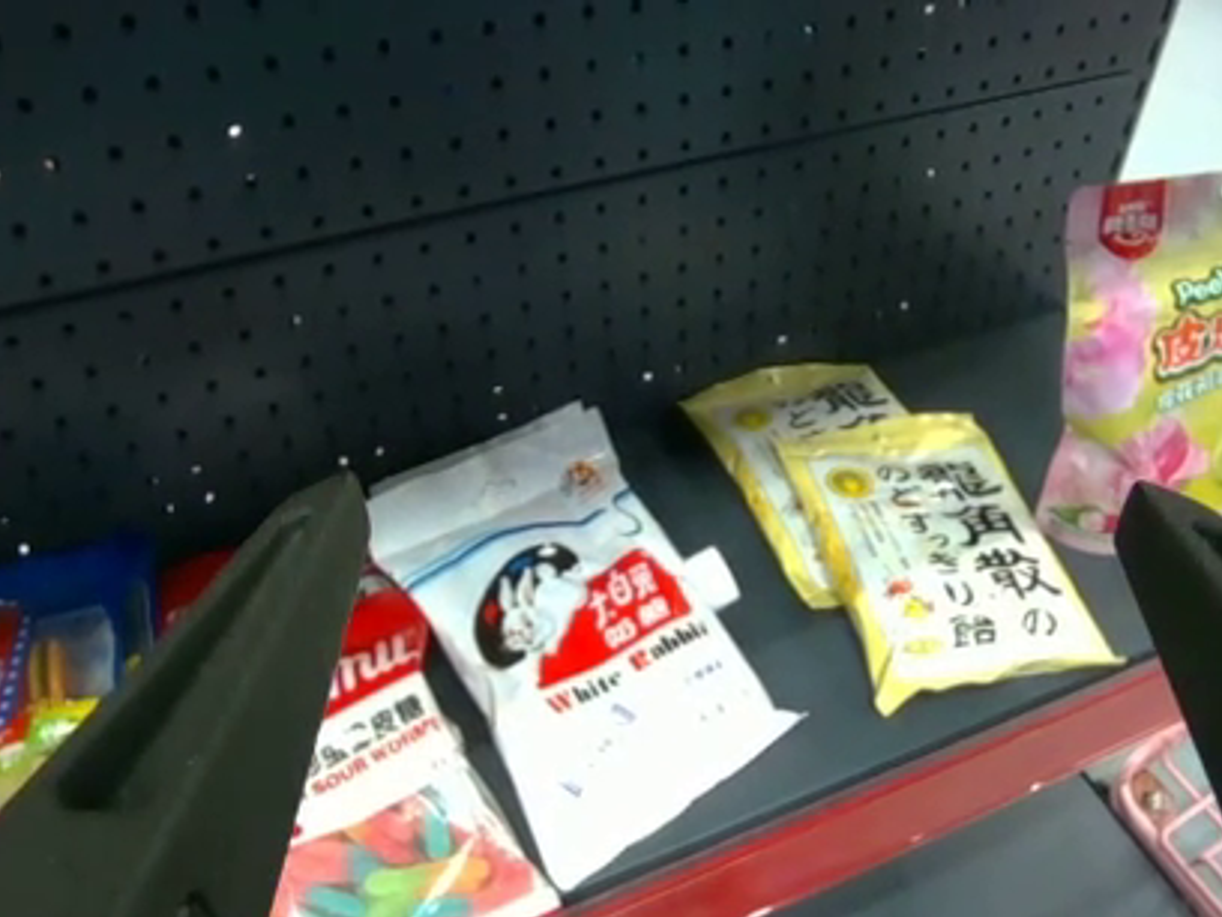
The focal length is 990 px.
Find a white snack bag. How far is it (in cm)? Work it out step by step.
Location: (519, 540)
Opposite edges: (451, 457), (681, 811)
Size in pixels = √((681 − 451)² + (811 − 457)²) = 422 px
Real size ≈ 21.8 cm
Depth = focal length × real size ÷ size in pixels = 990 × 21.8 ÷ 422 = 51.1 cm
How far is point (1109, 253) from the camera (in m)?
0.48
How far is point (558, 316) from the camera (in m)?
0.57
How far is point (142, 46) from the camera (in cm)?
40.8
